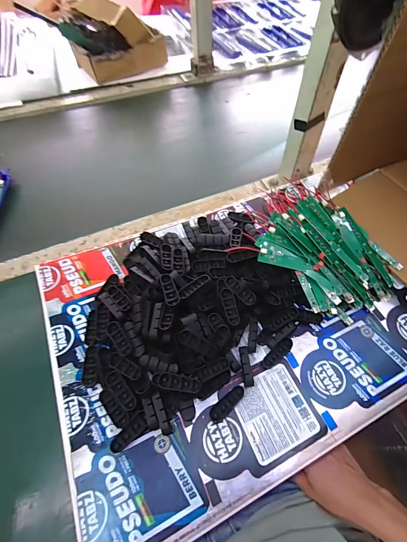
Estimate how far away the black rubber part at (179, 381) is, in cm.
33.6
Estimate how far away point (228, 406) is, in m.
0.339
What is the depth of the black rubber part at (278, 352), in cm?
37.5
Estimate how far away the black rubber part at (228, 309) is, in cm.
37.3
